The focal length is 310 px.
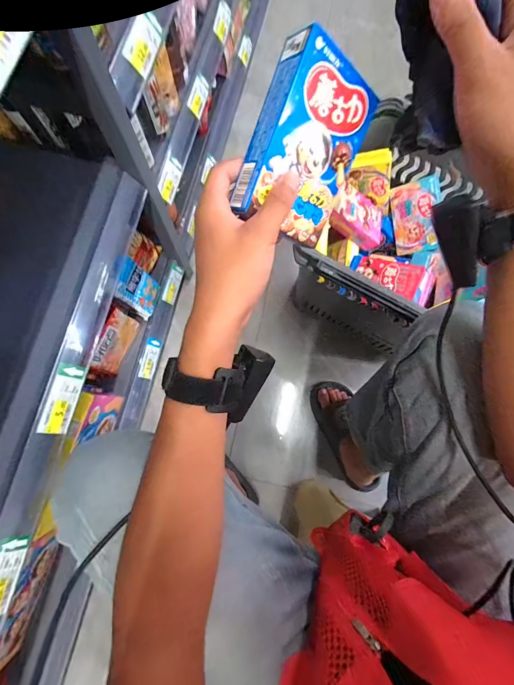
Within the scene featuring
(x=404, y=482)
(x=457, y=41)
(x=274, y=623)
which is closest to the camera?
(x=457, y=41)

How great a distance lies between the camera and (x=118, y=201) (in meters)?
0.475

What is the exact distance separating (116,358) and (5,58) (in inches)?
19.13

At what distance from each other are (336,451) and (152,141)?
0.760 meters

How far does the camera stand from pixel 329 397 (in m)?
0.761

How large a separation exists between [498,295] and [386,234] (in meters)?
0.418

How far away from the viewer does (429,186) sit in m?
0.588

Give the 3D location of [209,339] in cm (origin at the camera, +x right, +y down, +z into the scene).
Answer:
(-3.4, -0.2, 22.3)

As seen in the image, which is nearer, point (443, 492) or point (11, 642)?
point (443, 492)

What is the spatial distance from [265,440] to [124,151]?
66.7 cm

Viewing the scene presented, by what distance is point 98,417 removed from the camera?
1.893ft

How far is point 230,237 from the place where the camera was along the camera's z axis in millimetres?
229

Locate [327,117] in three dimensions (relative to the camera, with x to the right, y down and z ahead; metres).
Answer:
(0.057, -0.182, 0.249)

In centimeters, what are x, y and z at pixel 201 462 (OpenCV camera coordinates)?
(-4.4, 9.5, 24.3)

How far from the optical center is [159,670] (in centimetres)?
20.7

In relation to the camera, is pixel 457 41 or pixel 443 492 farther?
pixel 443 492

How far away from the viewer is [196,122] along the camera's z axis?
2.133 feet

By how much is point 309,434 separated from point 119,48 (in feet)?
2.576

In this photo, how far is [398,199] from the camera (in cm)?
62.6

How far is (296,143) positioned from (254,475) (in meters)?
0.719

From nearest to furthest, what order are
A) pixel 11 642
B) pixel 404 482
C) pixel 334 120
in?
1. pixel 334 120
2. pixel 404 482
3. pixel 11 642

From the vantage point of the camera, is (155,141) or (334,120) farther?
(155,141)

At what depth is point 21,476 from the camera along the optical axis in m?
0.393
